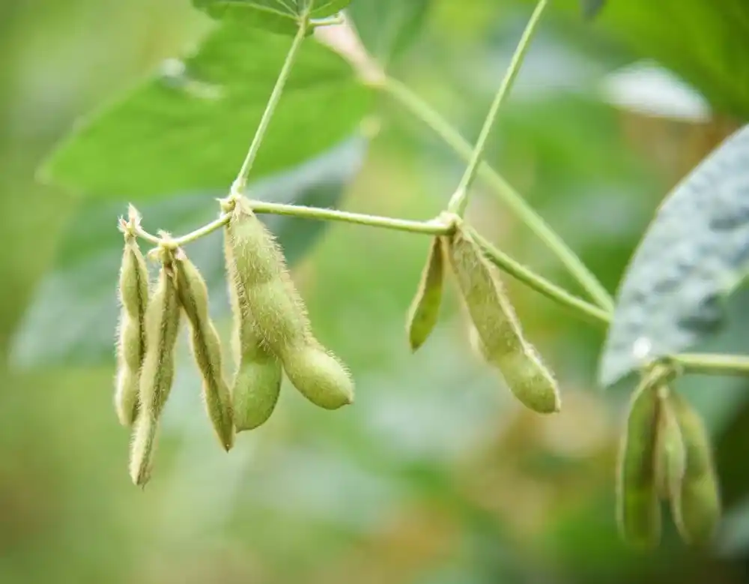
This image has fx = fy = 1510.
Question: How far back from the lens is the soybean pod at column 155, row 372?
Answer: 286 millimetres

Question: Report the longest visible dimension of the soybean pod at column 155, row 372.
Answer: 44 millimetres

